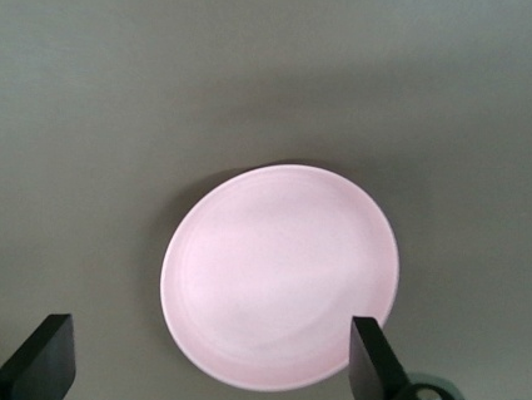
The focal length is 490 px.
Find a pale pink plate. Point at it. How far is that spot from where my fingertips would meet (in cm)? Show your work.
Where the fingertips would meet: at (211, 347), depth ≈ 16.4 cm
Pale pink plate: at (283, 252), depth ≈ 40.5 cm
Forward = object depth - fingertip depth = 40.5 - 16.4 = 24.1 cm
Right of the fingertips ≈ 4.5 cm
Down from the fingertips ≈ 1.2 cm
Distance = √(forward² + right² + down²) = √(24.1² + 4.5² + 1.2²) = 24.5 cm
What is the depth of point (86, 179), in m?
0.371
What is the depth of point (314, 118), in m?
0.388
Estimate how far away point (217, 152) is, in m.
0.382
